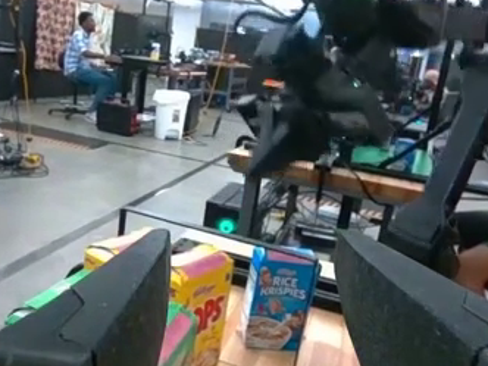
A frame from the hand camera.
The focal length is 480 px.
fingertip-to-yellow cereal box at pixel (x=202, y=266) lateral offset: 2.3 centimeters left
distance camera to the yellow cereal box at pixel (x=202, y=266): 40.7 centimeters
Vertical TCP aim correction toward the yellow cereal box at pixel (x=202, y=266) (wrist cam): down
